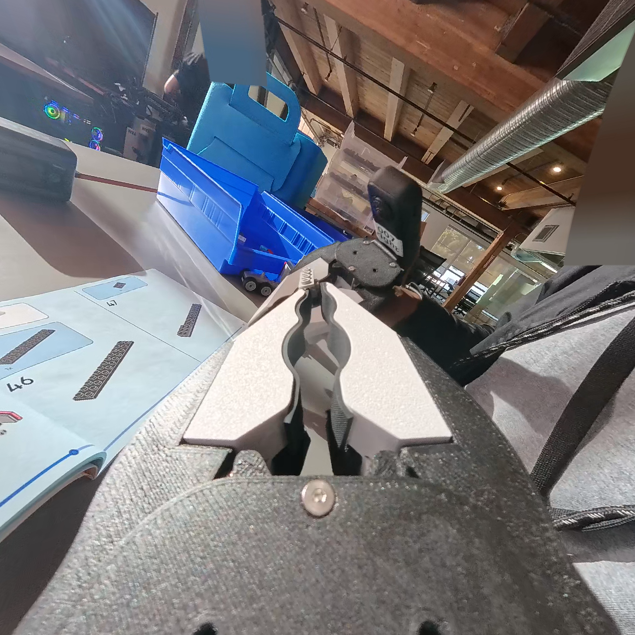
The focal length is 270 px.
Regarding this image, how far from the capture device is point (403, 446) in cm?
6.3

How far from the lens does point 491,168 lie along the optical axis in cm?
382.8

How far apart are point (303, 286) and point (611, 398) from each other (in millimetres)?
201

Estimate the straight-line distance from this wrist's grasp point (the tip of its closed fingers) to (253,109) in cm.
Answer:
73.6

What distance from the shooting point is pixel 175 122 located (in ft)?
11.03

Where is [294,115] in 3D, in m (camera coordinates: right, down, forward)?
(-0.055, -0.491, 0.648)

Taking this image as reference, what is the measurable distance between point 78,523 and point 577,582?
16.4 cm

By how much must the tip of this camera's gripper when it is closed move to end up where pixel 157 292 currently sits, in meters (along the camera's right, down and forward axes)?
(-0.161, -0.009, 0.116)

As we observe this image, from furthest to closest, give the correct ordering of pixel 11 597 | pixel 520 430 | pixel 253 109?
pixel 253 109 > pixel 520 430 > pixel 11 597

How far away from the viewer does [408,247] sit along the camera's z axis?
255 millimetres

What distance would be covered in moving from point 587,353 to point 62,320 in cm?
37.4

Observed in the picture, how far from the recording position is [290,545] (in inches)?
1.74

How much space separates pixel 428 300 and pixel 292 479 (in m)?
0.33

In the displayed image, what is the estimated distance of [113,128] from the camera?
9.791 ft

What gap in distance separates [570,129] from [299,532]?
3535mm

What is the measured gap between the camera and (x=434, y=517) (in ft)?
0.16

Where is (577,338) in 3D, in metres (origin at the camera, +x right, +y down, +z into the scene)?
(0.204, 0.016, 0.209)

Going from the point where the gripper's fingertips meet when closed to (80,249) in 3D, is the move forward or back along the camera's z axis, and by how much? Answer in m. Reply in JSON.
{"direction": "forward", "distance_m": 0.110}

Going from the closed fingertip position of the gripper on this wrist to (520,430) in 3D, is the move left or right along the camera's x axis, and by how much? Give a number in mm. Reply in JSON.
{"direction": "right", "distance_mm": 155}

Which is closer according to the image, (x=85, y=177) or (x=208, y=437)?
(x=208, y=437)

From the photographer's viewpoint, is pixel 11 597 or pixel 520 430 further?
pixel 520 430

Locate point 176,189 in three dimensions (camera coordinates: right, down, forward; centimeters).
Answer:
(-24.0, -21.7, 45.2)

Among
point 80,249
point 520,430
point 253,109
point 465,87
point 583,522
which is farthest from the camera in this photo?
point 465,87

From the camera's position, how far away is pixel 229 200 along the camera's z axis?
1.150 feet

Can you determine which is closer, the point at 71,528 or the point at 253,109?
the point at 71,528

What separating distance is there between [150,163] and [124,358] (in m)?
4.66

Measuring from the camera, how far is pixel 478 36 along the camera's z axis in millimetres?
2894
